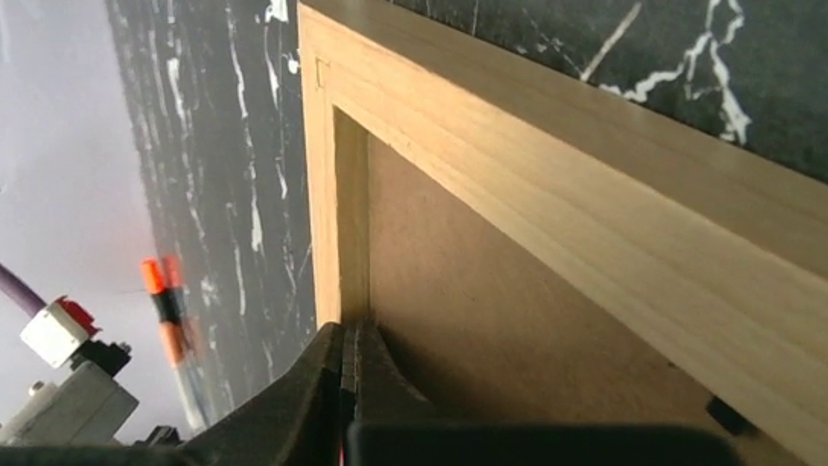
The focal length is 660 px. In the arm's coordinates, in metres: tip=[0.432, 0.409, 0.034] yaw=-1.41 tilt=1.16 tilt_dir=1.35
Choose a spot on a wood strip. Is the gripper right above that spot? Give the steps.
Wood strip: at (827, 311)
Where the gripper would land: (402, 317)
Gap right in the picture ≈ 0.090 m
Gap up in the picture ≈ 0.063 m
Picture right, in the arm's axes = (cos(yaw), sin(yaw)) = (cos(-1.41), sin(-1.41)) = (0.160, -0.987)
Picture up, in the arm's axes = (-sin(yaw), cos(yaw)) = (0.987, 0.160)
Move = gap right · picture right + gap up · picture up = 0.090 · (0.160, -0.987) + 0.063 · (0.987, 0.160) = (0.077, -0.079) m
Goal = tip + move = (0.432, 0.409) + (0.077, -0.079) = (0.509, 0.330) m
Length of the move = √(0.077² + (-0.079)²) = 0.110 m
Lined up (within 0.02 m)? 0.110 ≥ 0.02, so no
